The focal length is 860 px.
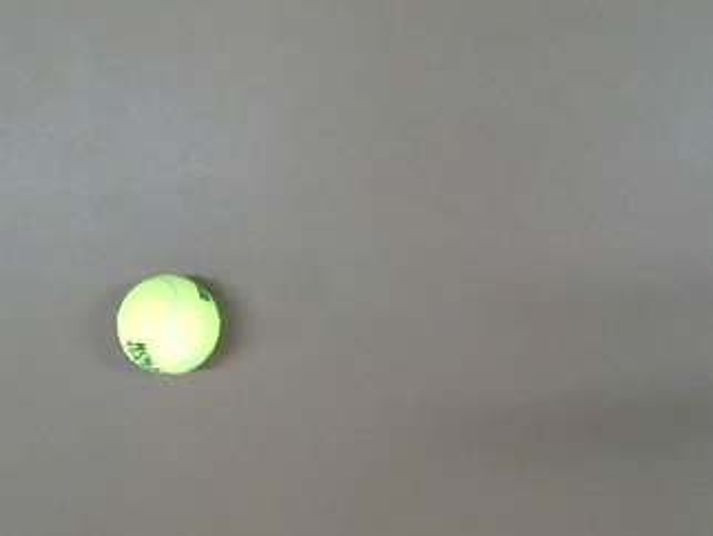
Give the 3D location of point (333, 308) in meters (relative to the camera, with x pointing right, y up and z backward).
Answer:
(-0.017, -0.030, -0.619)

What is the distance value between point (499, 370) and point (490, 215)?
0.367 feet

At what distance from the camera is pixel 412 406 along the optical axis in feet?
2.046

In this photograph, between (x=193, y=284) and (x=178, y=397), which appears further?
(x=178, y=397)

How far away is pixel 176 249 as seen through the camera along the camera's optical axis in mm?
618

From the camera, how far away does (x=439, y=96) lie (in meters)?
0.609

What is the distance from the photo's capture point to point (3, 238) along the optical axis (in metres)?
0.618

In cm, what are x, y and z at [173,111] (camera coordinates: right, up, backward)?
(-12.7, 10.8, -61.1)

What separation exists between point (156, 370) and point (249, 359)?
0.069m

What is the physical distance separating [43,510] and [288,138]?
0.332 m

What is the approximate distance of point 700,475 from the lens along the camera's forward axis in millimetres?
625

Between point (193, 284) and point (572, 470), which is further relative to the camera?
point (572, 470)

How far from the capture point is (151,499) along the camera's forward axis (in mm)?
630

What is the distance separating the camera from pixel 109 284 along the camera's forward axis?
620mm

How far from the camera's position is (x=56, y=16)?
1.993 feet

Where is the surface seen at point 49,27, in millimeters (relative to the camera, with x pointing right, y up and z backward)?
(-212, 165, -608)

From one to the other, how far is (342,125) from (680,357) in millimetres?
296

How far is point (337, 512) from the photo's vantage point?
2.065 ft

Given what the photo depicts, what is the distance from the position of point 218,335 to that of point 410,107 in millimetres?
207

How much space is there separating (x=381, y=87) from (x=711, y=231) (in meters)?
0.255
